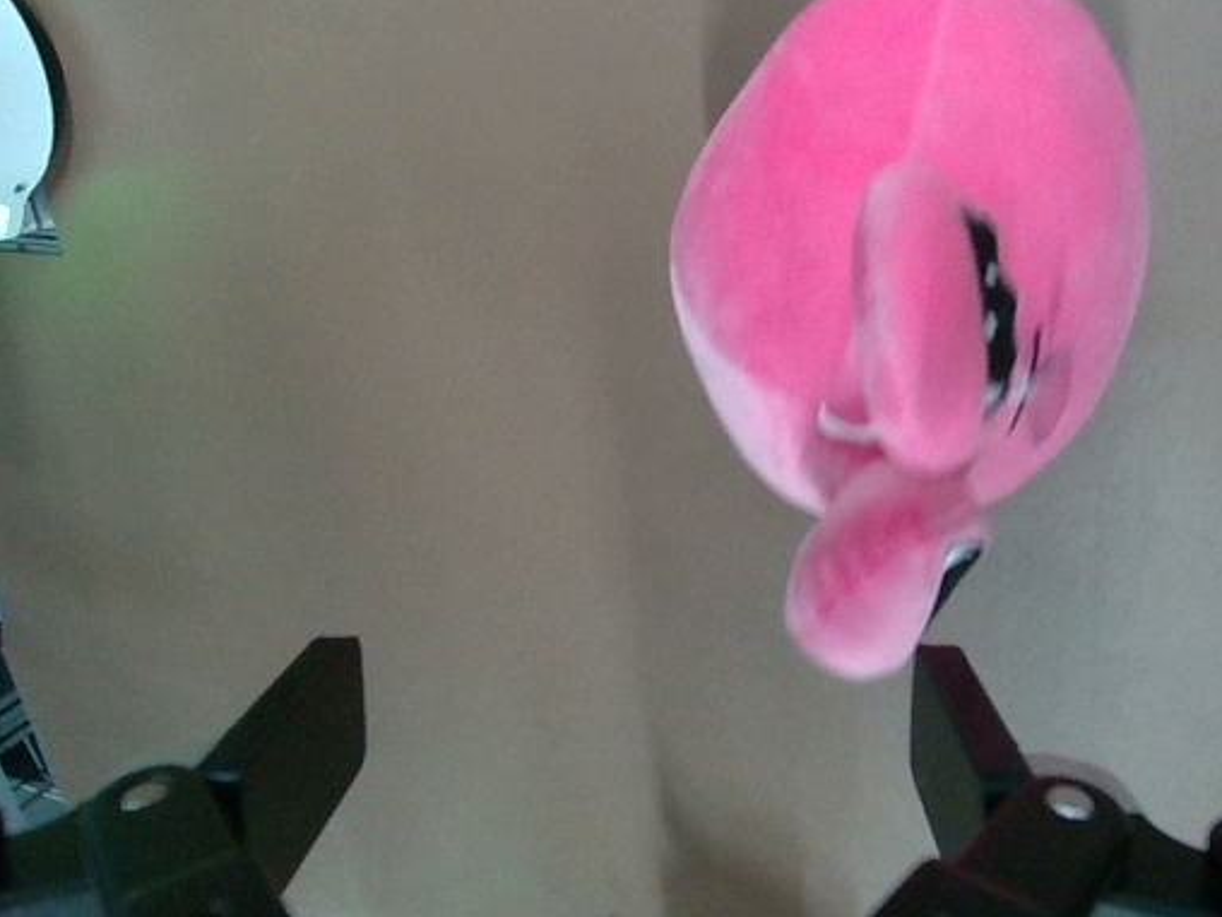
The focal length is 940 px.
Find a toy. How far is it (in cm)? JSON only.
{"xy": [811, 222], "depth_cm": 23.9}
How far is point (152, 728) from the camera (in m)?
0.714
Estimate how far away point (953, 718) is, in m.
0.126
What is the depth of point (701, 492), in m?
0.441
